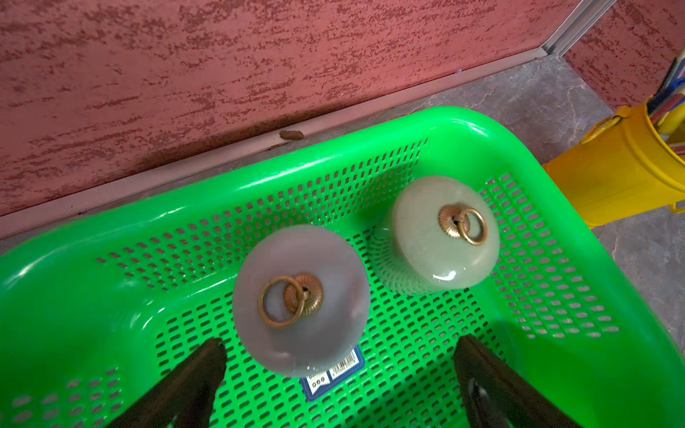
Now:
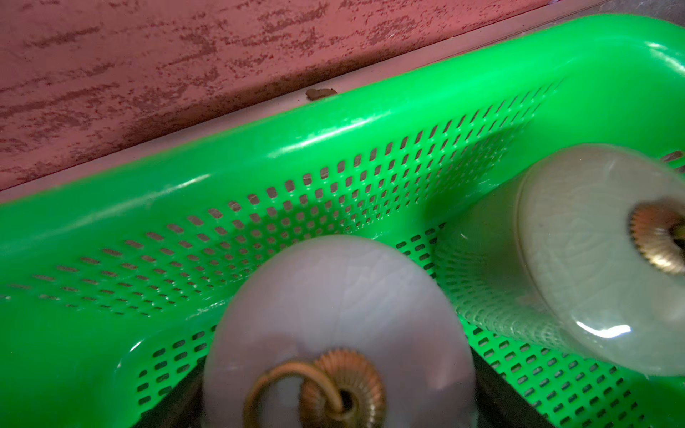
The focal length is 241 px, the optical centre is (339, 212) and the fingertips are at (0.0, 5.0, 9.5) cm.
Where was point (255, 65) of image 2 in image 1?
[242, 115]
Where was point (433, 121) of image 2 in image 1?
[351, 163]
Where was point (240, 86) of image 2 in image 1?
[229, 128]
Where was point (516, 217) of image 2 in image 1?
[393, 215]
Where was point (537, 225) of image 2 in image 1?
[400, 218]
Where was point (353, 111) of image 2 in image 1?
[305, 158]
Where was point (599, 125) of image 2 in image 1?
[456, 163]
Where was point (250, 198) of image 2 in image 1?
[247, 205]
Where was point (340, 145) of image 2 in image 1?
[298, 176]
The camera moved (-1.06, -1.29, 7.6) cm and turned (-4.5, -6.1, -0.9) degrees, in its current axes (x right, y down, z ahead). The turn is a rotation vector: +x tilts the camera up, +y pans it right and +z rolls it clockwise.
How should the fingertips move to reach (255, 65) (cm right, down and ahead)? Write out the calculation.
Same point in image 1: (242, 115)
Lens distortion: small
Without the rotation = (242, 115) rotated by (4.5, 6.1, 0.9) degrees = (270, 95)
Shift in y = 95 - 65 = 30 px
Pixels from centre = 95 - 212 = -117 px
Depth = (focal length * move down - pixels from centre * move ahead) / shift = (241 * (-1.29) - (-117) * 7.6) / 30 = (-310.89 - (-889.2)) / 30 = 578.31 / 30 = 19.3 cm
Right of the camera: about -6.7 cm
Down from the camera: about -11.0 cm
Offset = (right, down, depth) - fingertips = (-6.7, -11.0, 19.3) - (0.0, 5.0, 9.5) = (-6.7, -16.0, 9.8) cm
Would the fingertips close on that exact spot? no
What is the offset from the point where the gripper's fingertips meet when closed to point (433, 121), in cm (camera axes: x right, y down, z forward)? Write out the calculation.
Same point in image 1: (351, 163)
Lens distortion: small
Without the rotation = (351, 163) rotated by (4.5, 6.1, 0.9) degrees = (378, 143)
Shift in x = 378 - 433 = -55 px
Pixels from centre = 378 - 339 = 39 px
Depth = (focal length * move right - pixels from centre * move ahead) / shift = (241 * (-1.06) - 39 * 7.6) / (-55) = (-255.46 - 296.4) / (-55) = -551.86 / (-55) = 10.0 cm
Right of the camera: about 3.9 cm
Down from the camera: about -3.5 cm
Offset = (right, down, depth) - fingertips = (3.9, -3.5, 10.0) - (0.0, 5.0, 9.5) = (3.9, -8.5, 0.5) cm
Would the fingertips close on that exact spot? no
